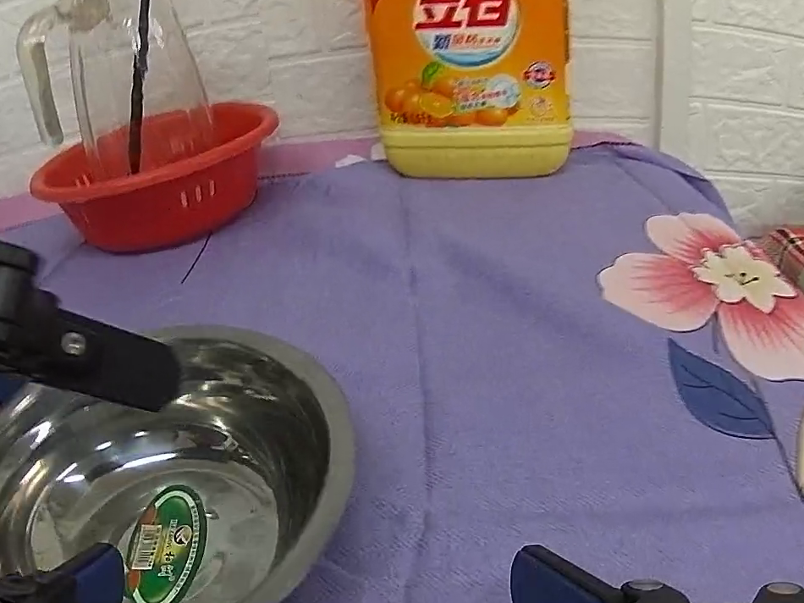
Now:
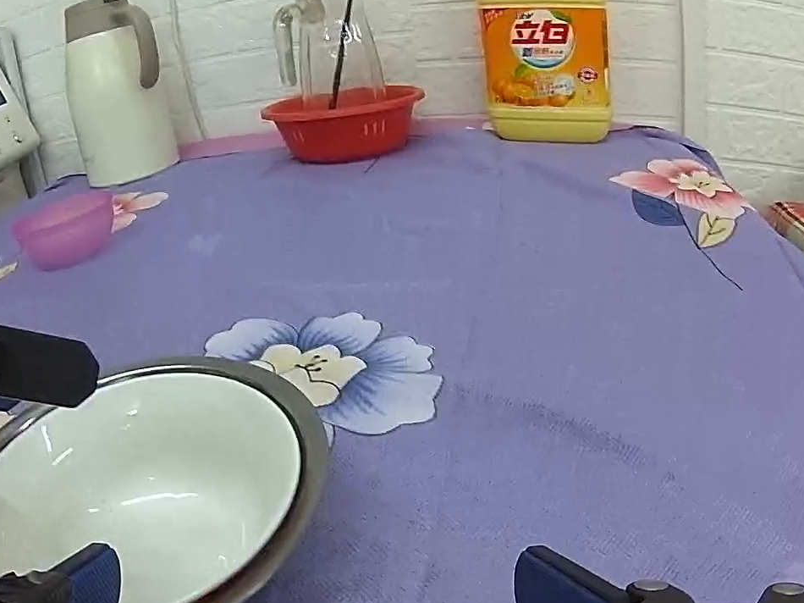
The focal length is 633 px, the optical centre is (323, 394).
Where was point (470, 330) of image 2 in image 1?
out of view
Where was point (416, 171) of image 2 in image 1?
[267, 273]
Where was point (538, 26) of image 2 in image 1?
[460, 0]
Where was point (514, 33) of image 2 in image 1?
[420, 12]
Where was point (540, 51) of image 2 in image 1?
[463, 39]
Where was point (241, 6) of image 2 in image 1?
[15, 8]
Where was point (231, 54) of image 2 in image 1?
[8, 79]
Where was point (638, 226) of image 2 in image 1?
[691, 446]
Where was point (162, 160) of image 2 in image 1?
out of view
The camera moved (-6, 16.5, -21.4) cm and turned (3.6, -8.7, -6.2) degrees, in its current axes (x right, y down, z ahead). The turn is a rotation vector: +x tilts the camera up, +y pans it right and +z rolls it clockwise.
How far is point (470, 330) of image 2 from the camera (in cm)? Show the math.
Match in image 1: out of view, so can't triangulate
Depth ~ 31.7 cm
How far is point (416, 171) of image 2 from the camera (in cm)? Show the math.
Match in image 1: (267, 273)
Lens distortion: too large to triangulate
Depth ~ 57.0 cm
